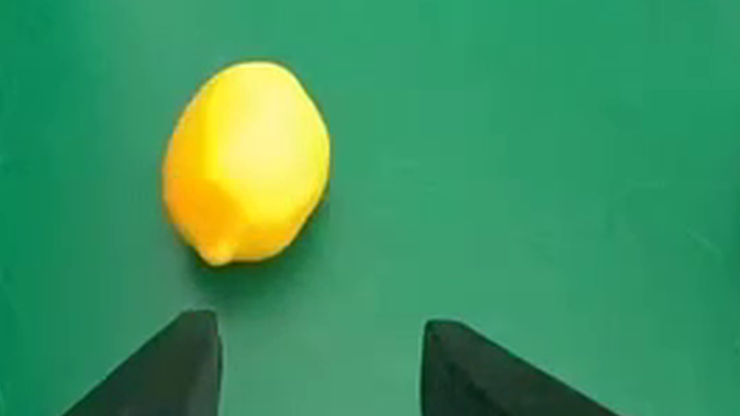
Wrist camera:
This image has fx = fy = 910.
Query: If you measured straight from pixel column 615, row 149 to pixel column 696, row 350 with a ruler, what would you get?
A: 3.8 cm
B: 2.0 cm
C: 7.3 cm
Result: C
Query: If you measured straight from pixel column 367, row 202 to pixel column 724, row 152 with a ruler, what would you get?
A: 19.5 cm
B: 12.2 cm
C: 7.7 cm
Result: B
Query: If you measured straight from pixel column 467, row 99 to pixel column 199, row 110 with a ruler, what would you get?
A: 6.6 cm
B: 10.4 cm
C: 16.3 cm
Result: B
Query: How far back from the lens is pixel column 367, row 202?
A: 31.2 cm
B: 61.0 cm
C: 233.0 cm
D: 119.2 cm
Result: A
